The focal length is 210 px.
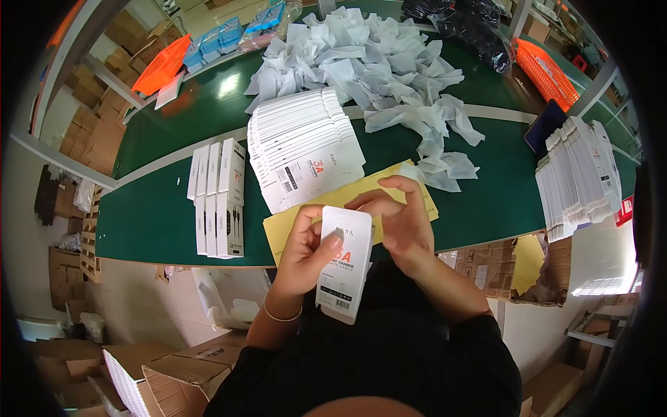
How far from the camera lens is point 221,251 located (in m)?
0.352

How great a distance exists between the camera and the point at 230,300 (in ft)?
3.397

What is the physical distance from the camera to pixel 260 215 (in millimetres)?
416

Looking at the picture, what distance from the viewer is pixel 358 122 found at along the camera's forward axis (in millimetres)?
436

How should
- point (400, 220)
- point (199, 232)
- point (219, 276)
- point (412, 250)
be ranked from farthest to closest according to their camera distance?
point (219, 276) > point (199, 232) > point (400, 220) > point (412, 250)

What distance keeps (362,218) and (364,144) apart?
0.247 meters

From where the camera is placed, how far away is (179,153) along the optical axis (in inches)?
19.24

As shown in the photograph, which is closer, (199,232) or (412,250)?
(412,250)

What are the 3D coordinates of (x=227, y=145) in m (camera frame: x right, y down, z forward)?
(-0.205, -0.143, 0.400)

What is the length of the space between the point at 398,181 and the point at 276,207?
260mm

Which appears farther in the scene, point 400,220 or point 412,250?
point 400,220

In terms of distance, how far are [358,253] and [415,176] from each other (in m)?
0.212

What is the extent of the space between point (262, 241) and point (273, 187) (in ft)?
0.373

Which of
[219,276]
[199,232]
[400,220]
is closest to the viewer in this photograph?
[400,220]

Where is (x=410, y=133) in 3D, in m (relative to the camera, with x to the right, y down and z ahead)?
(0.180, -0.169, 0.401)

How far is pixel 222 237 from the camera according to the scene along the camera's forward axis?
14.05 inches

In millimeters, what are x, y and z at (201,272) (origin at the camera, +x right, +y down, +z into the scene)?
(-707, 334, 1034)

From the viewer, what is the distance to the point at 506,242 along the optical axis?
22.00 inches

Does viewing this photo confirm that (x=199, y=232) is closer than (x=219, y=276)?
Yes

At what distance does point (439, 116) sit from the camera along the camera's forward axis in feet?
1.106

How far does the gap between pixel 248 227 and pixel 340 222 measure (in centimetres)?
25.6

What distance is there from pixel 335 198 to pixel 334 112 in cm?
16.7

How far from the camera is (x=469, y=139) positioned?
1.187 feet
